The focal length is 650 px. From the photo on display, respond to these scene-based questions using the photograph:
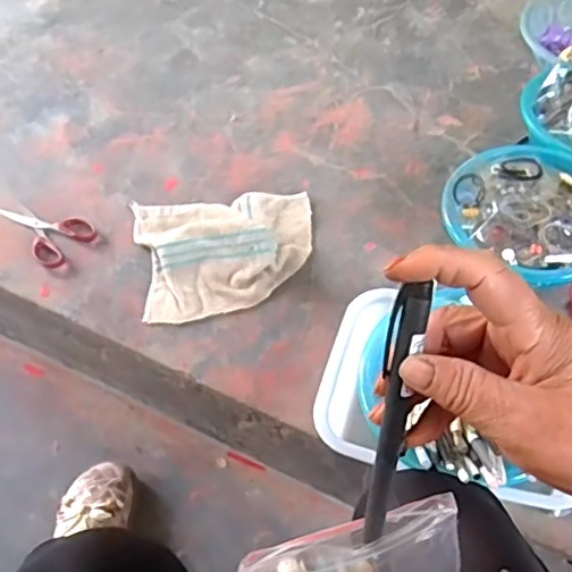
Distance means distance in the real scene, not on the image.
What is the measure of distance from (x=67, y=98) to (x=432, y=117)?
0.59 m

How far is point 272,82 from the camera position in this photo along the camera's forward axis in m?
1.12

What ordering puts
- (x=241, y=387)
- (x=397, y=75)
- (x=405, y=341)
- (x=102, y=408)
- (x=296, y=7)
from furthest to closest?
1. (x=296, y=7)
2. (x=397, y=75)
3. (x=102, y=408)
4. (x=241, y=387)
5. (x=405, y=341)

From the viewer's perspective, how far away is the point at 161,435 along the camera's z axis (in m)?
0.93

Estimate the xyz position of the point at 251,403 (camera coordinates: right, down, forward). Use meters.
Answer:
(-0.040, 0.138, 0.756)

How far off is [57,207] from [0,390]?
28.2 centimetres

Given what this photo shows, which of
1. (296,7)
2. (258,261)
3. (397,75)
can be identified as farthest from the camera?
(296,7)

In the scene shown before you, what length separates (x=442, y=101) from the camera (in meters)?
1.07

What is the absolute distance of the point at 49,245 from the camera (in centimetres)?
90.6

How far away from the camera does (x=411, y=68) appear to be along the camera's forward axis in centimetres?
113.6

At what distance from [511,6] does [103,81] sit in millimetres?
757

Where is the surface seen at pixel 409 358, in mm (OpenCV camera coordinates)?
(53, 31, 273)

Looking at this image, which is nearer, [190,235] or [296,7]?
[190,235]

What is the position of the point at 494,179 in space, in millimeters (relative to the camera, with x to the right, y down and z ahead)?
(273, -138, 845)

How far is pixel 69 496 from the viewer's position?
2.715 feet

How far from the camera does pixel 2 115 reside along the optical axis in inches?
42.80

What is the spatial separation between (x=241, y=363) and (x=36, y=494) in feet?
1.13

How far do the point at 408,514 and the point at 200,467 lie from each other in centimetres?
62.3

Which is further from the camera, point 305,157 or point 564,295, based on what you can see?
point 305,157

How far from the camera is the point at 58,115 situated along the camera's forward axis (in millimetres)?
1081

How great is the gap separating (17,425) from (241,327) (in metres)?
0.37

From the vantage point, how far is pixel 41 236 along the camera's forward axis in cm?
91.7

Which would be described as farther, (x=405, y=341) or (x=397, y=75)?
(x=397, y=75)
